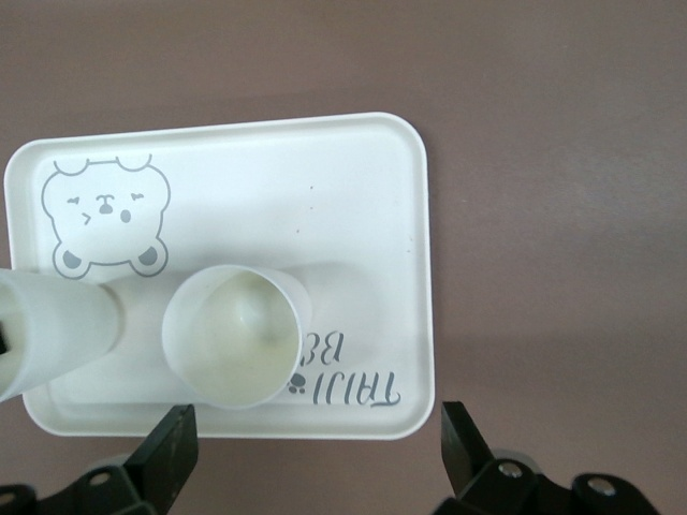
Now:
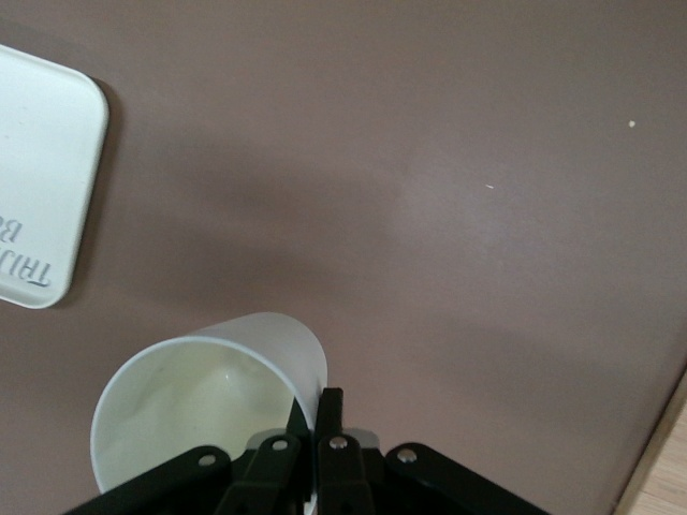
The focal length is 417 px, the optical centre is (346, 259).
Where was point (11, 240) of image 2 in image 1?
[335, 359]
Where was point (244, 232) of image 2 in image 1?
[643, 237]
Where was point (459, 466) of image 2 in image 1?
on the gripper
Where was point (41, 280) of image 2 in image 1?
[388, 397]
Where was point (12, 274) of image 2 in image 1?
[348, 402]
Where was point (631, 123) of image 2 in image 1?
out of view
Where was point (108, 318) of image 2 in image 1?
[488, 417]
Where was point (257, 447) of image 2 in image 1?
on the gripper
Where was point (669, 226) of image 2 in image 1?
out of view
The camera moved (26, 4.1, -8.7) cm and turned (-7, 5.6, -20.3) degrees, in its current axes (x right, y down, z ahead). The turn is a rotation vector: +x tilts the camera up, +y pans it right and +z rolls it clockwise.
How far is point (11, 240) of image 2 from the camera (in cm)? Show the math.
In image 1: (335, 359)
Lens distortion: small
Without the rotation = (335, 359) rotated by (7, -5.6, 20.3) degrees = (270, 291)
Parallax in x = 270 - 11 = 259 px
Pixels from centre = 270 - 346 = -76 px
Depth = (focal length × move right - pixels from centre × move ahead) / parallax = (417 × 26 - (-76) × (-8.7)) / 259 = (10842 - 661.2) / 259 = 10180.8 / 259 = 39.3 cm
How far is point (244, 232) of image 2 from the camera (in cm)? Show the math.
In image 1: (643, 237)
Lens distortion: small
Without the rotation = (643, 237) rotated by (7, -5.6, 20.3) degrees = (584, 281)
Parallax in x = 584 - 244 = 340 px
Pixels from centre = 584 - 346 = 238 px
Depth = (focal length × move right - pixels from centre × move ahead) / parallax = (417 × 26 - 238 × (-8.7)) / 340 = (10842 - (-2070.6)) / 340 = 12912.6 / 340 = 38.0 cm
